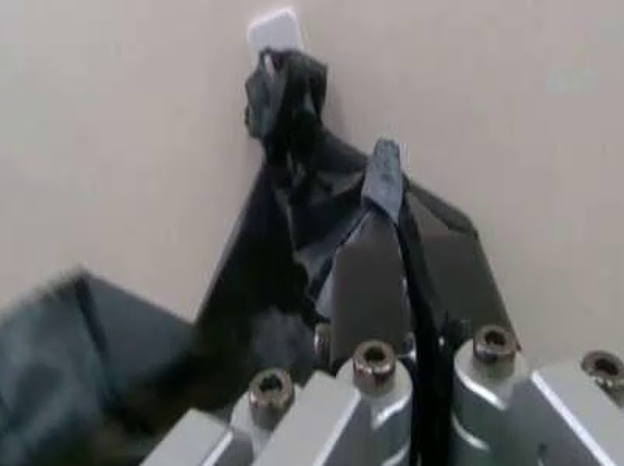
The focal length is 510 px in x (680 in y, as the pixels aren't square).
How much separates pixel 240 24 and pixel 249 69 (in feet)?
0.107

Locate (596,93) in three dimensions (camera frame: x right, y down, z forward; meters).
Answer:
(0.257, -0.094, 0.436)

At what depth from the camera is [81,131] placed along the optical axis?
1.785ft

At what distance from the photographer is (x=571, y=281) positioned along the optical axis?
48.2 centimetres

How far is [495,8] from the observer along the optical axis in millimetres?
436

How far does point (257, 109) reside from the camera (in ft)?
1.535

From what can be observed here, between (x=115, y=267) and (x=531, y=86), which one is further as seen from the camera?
(x=115, y=267)

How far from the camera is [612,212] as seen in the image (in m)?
0.458

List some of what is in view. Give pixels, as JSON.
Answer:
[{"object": "bag", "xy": [385, 177]}]

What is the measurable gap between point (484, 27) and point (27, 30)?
1.489ft

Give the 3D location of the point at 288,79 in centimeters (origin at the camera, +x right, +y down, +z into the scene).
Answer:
(-2.0, -10.2, 44.9)

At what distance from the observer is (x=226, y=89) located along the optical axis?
1.647 ft

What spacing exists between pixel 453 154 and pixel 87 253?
1.332ft

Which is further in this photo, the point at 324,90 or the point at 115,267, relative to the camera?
the point at 115,267

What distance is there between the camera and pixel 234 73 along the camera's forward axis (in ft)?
1.631

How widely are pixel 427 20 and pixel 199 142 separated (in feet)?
0.792

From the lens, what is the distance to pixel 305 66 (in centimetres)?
45.1
